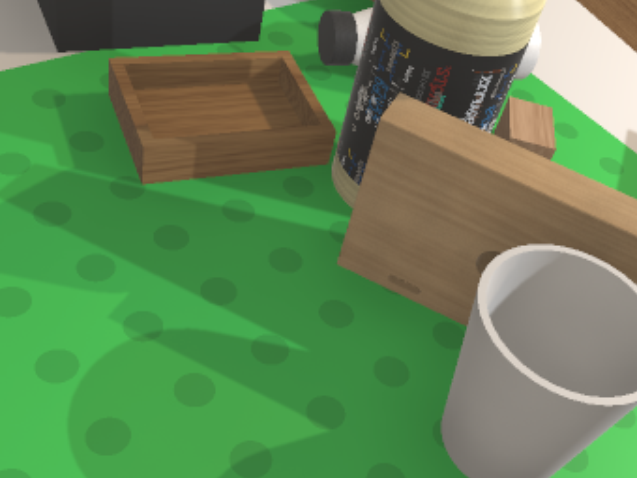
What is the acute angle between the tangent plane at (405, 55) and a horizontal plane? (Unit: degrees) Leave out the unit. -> 90
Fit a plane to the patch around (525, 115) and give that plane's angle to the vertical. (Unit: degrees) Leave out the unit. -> 90
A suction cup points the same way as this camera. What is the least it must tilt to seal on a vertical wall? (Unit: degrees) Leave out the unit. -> 44
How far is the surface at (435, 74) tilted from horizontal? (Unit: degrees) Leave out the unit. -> 90
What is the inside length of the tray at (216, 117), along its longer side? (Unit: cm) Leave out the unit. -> 8.3
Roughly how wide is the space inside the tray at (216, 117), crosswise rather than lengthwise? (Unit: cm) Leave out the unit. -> 5.7
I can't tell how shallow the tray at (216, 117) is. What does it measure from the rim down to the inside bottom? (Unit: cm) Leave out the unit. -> 1.6
